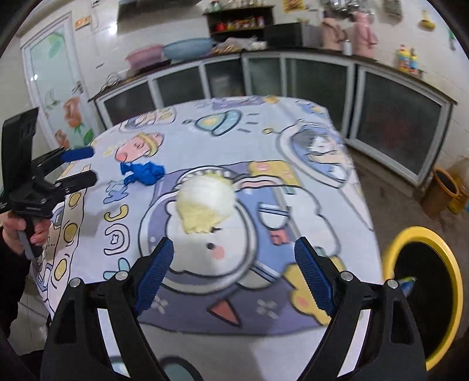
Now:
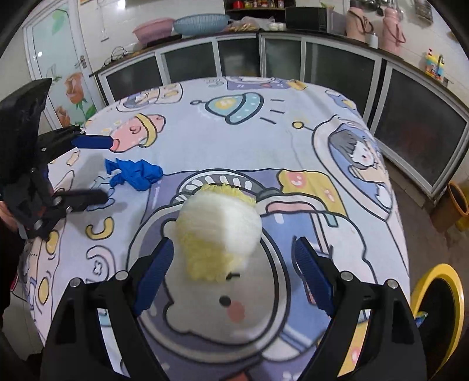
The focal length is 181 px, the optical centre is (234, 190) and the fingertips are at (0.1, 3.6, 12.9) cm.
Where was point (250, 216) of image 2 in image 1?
[227, 192]
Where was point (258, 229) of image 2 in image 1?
[233, 200]
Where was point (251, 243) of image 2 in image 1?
[228, 209]
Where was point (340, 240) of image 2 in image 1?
[297, 202]
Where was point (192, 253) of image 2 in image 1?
[187, 218]
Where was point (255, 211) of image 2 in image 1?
[231, 189]
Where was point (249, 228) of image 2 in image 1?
[227, 200]
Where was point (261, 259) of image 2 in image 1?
[235, 218]
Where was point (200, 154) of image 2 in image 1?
[192, 158]
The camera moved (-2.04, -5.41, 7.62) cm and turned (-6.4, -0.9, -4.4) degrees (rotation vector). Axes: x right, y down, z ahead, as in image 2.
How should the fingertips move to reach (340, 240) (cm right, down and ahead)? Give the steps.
Same point in image 1: (297, 202)
Lens distortion: too large to triangulate
Depth by eye ≈ 15.5 cm
Right of the camera ≈ 10.7 cm
Down from the camera ≈ 5.0 cm
Offset = (right, down, depth) - fingertips = (10.7, 5.0, 15.5) - (0.1, 3.6, 12.9) = (10.6, 1.4, 2.6) cm
Between the fingers? no
